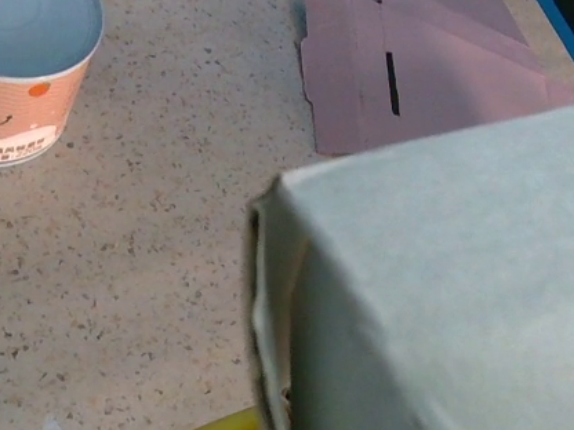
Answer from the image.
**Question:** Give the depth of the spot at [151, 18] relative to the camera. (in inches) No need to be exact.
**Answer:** 12 inches

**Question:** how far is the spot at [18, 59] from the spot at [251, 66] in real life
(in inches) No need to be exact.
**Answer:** 7 inches

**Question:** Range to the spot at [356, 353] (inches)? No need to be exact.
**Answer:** 2 inches

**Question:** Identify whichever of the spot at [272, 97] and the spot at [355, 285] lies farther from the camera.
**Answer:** The spot at [272, 97]

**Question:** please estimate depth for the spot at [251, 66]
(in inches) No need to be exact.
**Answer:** 13 inches

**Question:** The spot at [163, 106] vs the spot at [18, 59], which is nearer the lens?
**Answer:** The spot at [18, 59]

